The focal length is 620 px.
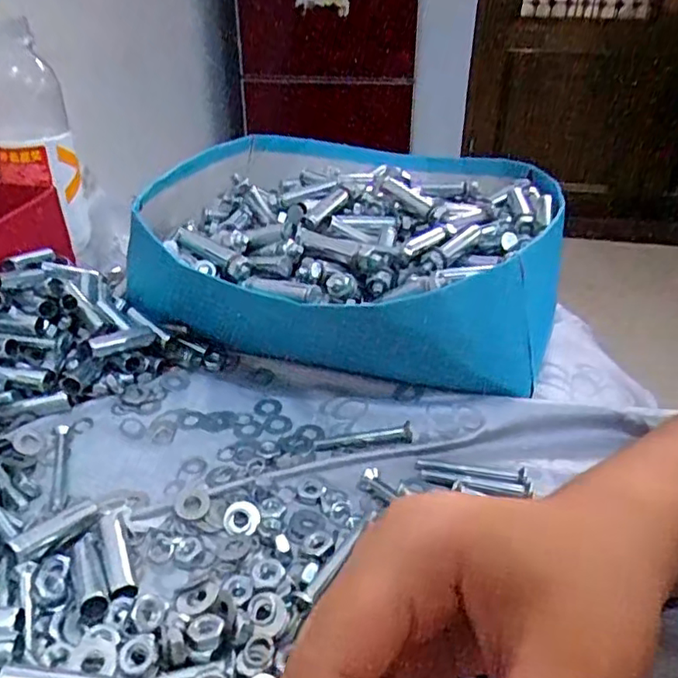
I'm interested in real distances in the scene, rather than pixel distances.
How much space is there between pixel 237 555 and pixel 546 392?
21.2 centimetres

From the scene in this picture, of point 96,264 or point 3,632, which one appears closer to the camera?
point 3,632

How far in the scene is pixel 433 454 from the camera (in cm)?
33.3

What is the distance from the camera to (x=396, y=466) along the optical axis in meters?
0.328

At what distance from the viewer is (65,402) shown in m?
0.349

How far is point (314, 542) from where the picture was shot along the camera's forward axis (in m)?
0.274

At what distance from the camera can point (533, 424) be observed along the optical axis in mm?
346

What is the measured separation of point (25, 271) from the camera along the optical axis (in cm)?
40.2

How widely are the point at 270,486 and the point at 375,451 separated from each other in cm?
6.0

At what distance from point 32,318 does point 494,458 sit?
27.4cm

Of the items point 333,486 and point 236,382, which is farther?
point 236,382

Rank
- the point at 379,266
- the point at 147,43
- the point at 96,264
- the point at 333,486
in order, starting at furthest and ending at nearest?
1. the point at 147,43
2. the point at 96,264
3. the point at 379,266
4. the point at 333,486

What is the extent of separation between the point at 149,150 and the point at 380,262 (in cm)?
114.6

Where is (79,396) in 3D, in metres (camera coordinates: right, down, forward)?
(-0.150, 0.033, 0.360)

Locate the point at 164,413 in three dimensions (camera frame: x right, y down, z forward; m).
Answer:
(-0.103, 0.044, 0.366)

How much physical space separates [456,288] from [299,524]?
142 millimetres

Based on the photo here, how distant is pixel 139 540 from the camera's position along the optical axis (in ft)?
0.928

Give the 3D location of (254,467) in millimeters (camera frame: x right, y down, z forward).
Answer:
(-44, 66, 320)

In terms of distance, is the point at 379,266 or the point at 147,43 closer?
the point at 379,266

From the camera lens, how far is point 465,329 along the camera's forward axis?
344 millimetres

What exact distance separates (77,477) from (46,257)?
0.179 meters

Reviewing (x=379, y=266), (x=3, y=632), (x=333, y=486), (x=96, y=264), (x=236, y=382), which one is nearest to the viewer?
(x=3, y=632)

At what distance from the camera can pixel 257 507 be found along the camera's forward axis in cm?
29.9
